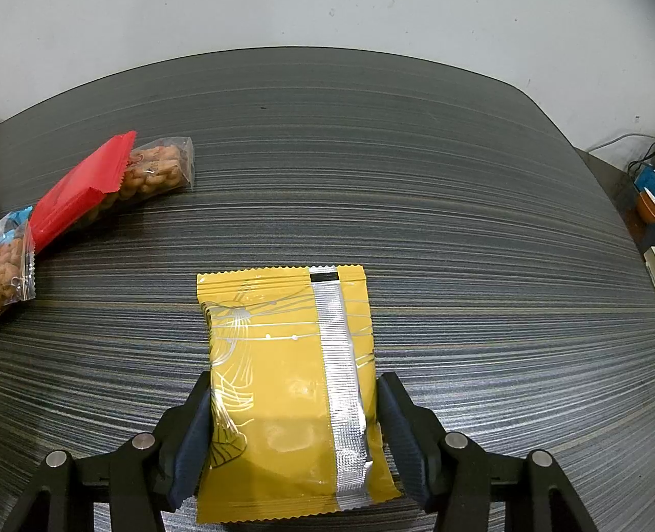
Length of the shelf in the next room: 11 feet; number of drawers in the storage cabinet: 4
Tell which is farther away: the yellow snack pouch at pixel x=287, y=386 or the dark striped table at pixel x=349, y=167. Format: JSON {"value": "dark striped table"}
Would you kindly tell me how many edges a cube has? 12 edges
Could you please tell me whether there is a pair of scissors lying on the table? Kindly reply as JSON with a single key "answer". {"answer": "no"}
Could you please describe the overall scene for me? A dark, streaked tabletop with a curved edge stands against a pale wall. Black gripper fingers sit on either side of a yellow packet with a silver strip, while packets with red and clear wrapping lie off to the left. A few other items and a cable are partly visible at the right edge.
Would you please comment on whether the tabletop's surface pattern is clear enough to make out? Yes, the fine streaks across the tabletop are clearly visible.
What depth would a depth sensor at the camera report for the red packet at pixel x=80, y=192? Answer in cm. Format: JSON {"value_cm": 13.3}
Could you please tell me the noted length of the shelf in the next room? 11 feet
